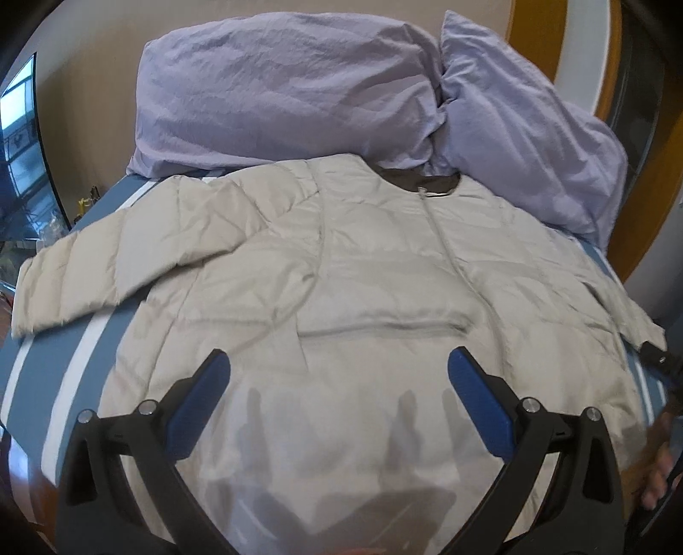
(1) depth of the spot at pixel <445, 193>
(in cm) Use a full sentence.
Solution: The spot at pixel <445, 193> lies at roughly 40.2 centimetres from the camera.
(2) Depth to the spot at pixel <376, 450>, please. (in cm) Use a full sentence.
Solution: From where the picture was taken, the spot at pixel <376, 450> is about 11.8 centimetres away.
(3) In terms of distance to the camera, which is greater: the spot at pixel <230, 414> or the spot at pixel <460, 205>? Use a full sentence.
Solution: In this photo, of the spot at pixel <230, 414> and the spot at pixel <460, 205>, the more distant one is the spot at pixel <460, 205>.
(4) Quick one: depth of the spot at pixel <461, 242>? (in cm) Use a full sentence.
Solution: Looking through the camera, the spot at pixel <461, 242> is about 30.6 centimetres away.
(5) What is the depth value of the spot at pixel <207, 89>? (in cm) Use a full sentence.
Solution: The spot at pixel <207, 89> sits 31.2 centimetres from the camera.
